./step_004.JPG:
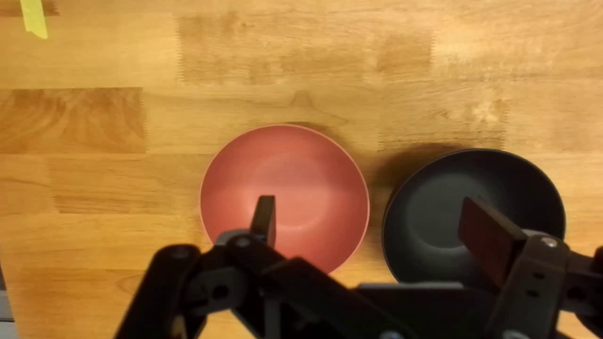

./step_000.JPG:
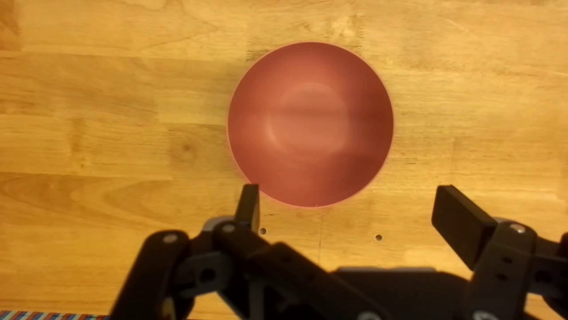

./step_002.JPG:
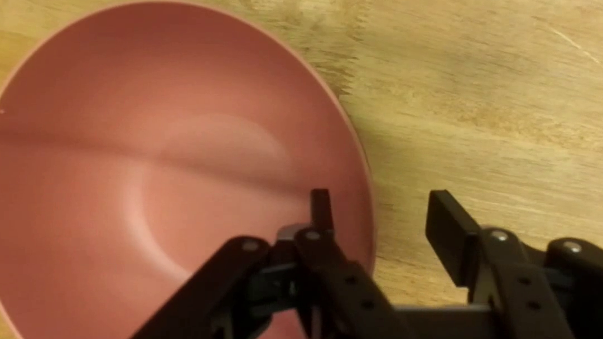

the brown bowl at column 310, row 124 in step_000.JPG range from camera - 0.40 m.
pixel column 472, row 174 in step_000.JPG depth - 0.42 m.
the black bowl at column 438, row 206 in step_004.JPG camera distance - 0.39 m.
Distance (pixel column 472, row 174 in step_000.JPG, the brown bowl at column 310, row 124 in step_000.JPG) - 0.22 m.
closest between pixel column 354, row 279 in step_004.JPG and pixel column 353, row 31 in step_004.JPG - Pixel column 353, row 31 in step_004.JPG.
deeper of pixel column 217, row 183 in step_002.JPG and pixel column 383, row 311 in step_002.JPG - Pixel column 217, row 183 in step_002.JPG.
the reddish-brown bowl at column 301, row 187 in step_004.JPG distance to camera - 0.41 m.
